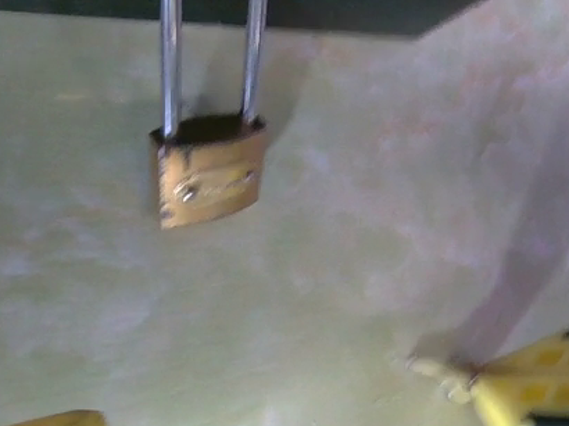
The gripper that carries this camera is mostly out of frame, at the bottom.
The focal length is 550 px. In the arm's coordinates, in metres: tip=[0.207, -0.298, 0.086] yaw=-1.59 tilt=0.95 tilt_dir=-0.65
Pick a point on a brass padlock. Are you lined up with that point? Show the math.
Brass padlock: at (207, 167)
Going straight down, the gripper lands at: (201, 383)
Error right in the image ≈ -0.013 m
Error up in the image ≈ 0.054 m
Image right, in the arm's axes = (cos(yaw), sin(yaw)) = (cos(-1.59), sin(-1.59)) = (-0.019, -1.000)
Image up, in the arm's axes = (-sin(yaw), cos(yaw)) = (1.000, -0.019)
Move = error right × image right + error up × image up = -0.013 × (-0.019, -1.000) + 0.054 × (1.000, -0.019) = (0.054, 0.012) m
Goal = tip + move = (0.207, -0.298) + (0.054, 0.012) = (0.261, -0.286) m
Length of the move = √(0.054² + 0.012²) = 0.055 m
Lined up (within 0.02 m)? 0.055 ≥ 0.02, so no
